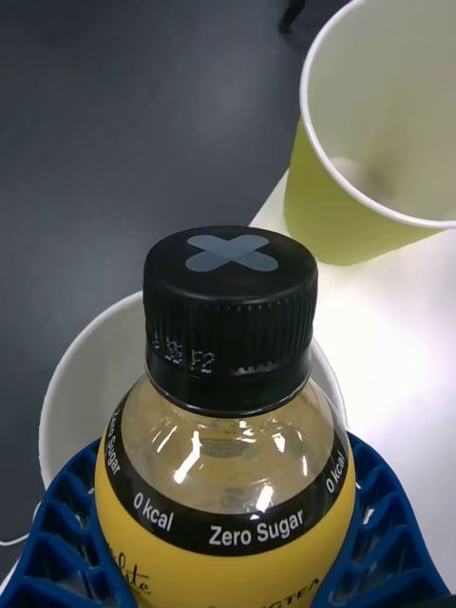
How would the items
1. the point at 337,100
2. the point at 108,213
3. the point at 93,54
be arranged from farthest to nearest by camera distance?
the point at 93,54 > the point at 108,213 > the point at 337,100

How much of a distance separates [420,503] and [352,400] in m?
0.151

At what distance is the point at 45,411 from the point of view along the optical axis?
0.251m

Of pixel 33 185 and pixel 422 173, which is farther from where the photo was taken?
pixel 33 185

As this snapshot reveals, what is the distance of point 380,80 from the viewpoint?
0.384 metres

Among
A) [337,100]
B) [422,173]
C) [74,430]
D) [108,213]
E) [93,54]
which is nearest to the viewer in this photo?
[74,430]

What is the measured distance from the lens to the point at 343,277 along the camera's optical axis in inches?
19.90

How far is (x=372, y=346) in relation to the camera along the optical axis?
49.3 cm

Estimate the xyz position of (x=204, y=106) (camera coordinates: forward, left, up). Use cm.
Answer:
(121.7, 7.1, 65.3)

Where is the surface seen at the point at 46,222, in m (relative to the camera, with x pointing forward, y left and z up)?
(1.168, 0.567, 0.262)

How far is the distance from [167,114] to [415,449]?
117.8cm

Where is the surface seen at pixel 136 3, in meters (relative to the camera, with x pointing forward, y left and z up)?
(1.349, 0.328, 1.104)

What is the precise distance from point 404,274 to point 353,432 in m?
0.223

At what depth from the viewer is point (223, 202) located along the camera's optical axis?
115.9 centimetres

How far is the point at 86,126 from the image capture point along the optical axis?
4.013 feet

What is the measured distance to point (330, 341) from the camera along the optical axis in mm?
493

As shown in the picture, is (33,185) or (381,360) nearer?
(381,360)

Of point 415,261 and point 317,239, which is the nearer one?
point 317,239

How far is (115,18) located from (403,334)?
1495mm

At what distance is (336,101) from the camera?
15.84 inches

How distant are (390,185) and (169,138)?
2.880 feet

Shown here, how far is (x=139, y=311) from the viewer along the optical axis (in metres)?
0.279

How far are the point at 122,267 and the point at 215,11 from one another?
98.7 cm
